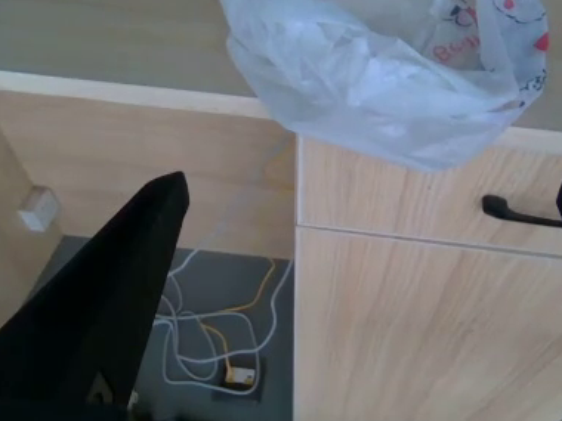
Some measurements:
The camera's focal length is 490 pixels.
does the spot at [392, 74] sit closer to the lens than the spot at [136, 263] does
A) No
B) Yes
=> A) No
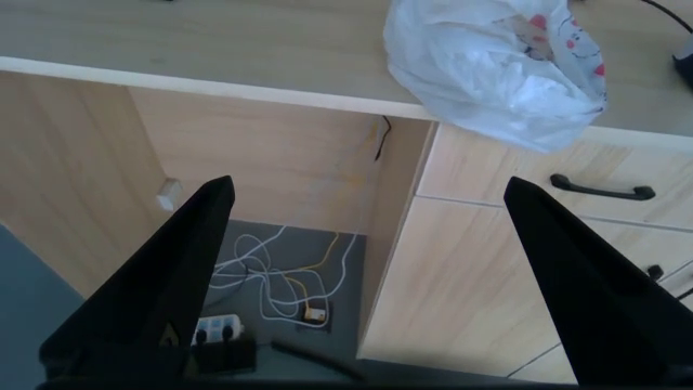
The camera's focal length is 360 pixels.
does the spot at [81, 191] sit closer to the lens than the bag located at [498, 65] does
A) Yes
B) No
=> B) No
